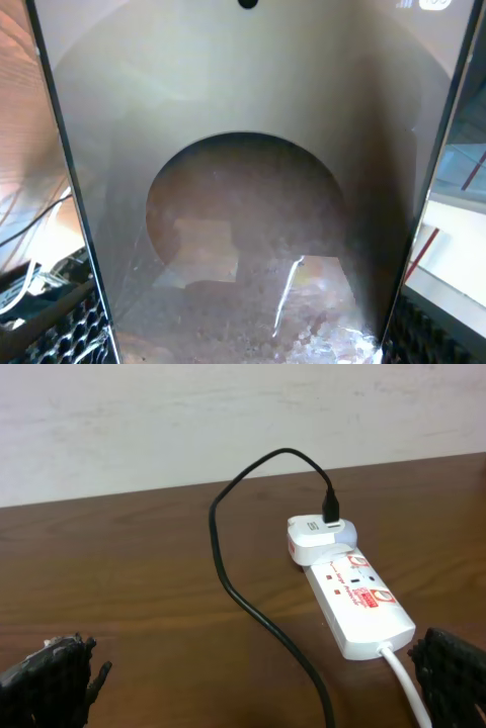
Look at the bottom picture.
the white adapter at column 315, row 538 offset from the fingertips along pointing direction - 23.0 centimetres
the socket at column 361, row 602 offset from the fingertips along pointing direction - 16.9 centimetres
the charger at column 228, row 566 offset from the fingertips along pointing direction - 26.6 centimetres
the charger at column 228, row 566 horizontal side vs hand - left
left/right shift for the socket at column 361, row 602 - right by 9.9 centimetres
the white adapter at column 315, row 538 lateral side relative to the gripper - right
